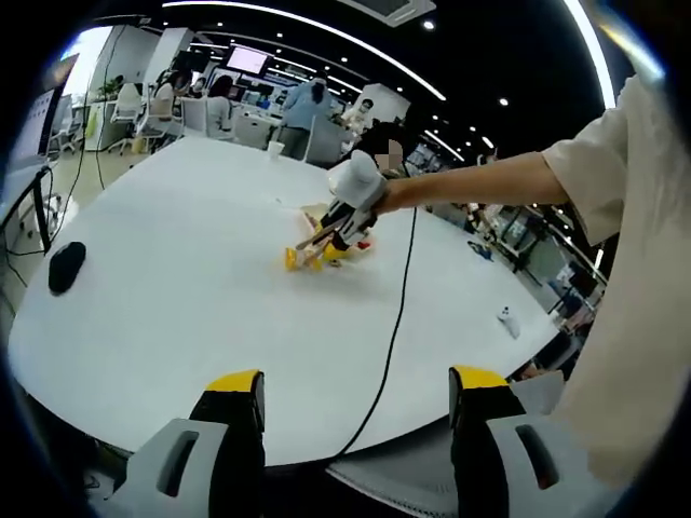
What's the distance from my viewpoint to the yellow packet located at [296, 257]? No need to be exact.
approx. 0.41 m

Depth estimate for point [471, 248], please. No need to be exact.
approx. 1.37 m

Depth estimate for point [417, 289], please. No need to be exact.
approx. 0.56 m

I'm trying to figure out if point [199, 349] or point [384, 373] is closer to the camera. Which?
point [199, 349]

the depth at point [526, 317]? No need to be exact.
approx. 0.88 m

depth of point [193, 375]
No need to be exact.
approx. 0.18 m

